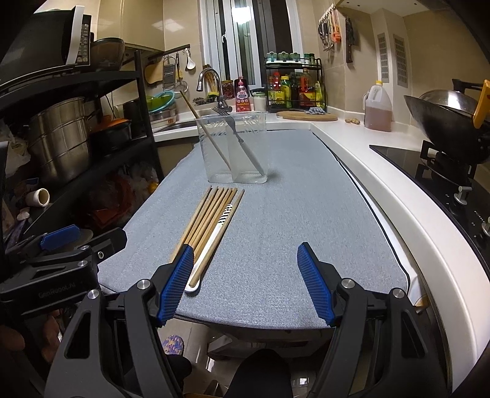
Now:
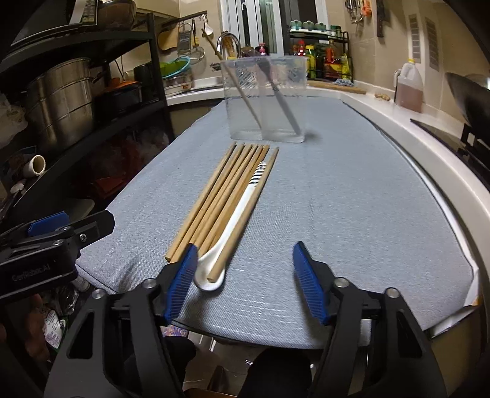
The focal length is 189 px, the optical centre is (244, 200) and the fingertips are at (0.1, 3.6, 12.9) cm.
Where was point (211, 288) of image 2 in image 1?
[191, 290]
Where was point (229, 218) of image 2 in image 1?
[204, 247]
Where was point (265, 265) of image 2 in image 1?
[225, 277]
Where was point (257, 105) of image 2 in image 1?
[227, 153]
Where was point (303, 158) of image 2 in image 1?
[263, 198]
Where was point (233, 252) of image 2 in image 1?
[205, 269]
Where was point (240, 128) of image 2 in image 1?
[216, 171]
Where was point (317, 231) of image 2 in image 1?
[262, 255]
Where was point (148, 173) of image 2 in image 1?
[145, 213]
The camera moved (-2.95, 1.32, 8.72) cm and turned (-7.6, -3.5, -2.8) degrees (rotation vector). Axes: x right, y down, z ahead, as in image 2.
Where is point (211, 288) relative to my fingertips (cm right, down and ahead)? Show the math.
Match in image 1: (191, 290)
Lens distortion: too large to triangulate
Depth ~ 11.8 cm
Right of the camera ~ -2.3 cm
Down from the camera ~ 6.1 cm
From the fingertips = (right, down, depth) - fingertips = (-2.3, 6.1, 11.8) - (0.1, 3.6, 12.9) = (-2.4, 2.5, -1.1) cm
Would the fingertips close on that exact spot? no
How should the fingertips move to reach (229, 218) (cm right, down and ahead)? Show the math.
Match in image 1: (204, 247)
Lens distortion: too large to triangulate
Depth ~ 18.0 cm
Right of the camera = (x - centre x) * depth / focal length = (229 - 244) * 18.0 / 189 = -1.4 cm
Down from the camera = (y - centre y) * depth / focal length = (218 - 200) * 18.0 / 189 = 1.7 cm
From the fingertips = (right, down, depth) - fingertips = (-1.4, 1.7, 18.0) - (0.1, 3.6, 12.9) = (-1.5, -1.9, 5.1) cm
Would the fingertips close on that exact spot? no
